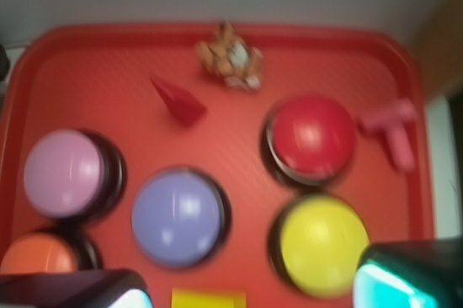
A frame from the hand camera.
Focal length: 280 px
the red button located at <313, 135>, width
7.3 centimeters
